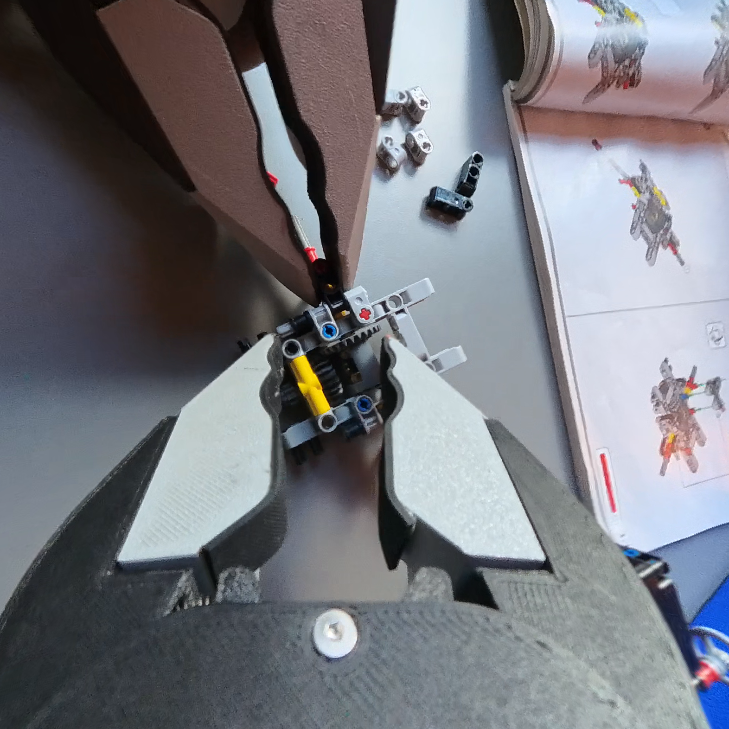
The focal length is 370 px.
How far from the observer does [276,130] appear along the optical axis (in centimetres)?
17.8

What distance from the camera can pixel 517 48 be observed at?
238mm

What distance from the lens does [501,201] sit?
0.219m

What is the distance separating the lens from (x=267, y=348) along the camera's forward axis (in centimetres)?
11.9

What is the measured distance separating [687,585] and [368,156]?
0.931 feet

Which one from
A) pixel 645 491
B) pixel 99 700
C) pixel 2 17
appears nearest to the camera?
pixel 99 700

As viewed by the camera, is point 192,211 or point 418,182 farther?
point 418,182

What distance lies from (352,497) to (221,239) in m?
0.129

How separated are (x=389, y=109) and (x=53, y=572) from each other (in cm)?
22.5

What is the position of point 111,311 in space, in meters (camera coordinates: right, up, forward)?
(-0.102, 0.021, 0.142)

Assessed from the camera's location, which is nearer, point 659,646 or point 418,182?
point 659,646

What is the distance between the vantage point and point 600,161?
0.243 metres

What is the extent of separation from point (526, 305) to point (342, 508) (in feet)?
0.481

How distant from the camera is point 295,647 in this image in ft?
0.152

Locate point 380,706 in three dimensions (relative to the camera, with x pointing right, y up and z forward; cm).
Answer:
(0.2, -4.0, 4.2)

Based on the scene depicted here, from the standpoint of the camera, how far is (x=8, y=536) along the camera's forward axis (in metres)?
0.120

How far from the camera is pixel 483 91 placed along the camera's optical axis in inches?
8.84
